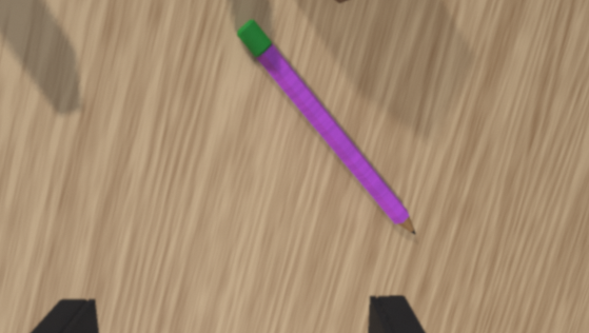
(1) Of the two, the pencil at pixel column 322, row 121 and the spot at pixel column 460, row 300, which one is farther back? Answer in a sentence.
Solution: Of the pencil at pixel column 322, row 121 and the spot at pixel column 460, row 300, the more remote from the camera is the spot at pixel column 460, row 300.
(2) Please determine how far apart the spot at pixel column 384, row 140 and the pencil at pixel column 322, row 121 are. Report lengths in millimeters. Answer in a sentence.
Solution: distance from the spot at pixel column 384, row 140 to the pencil at pixel column 322, row 121 is roughly 39 mm
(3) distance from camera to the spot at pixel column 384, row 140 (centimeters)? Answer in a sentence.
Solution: Seen from the camera, the spot at pixel column 384, row 140 lies at a depth of 23.7 cm.
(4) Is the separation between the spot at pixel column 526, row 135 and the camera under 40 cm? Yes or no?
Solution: yes
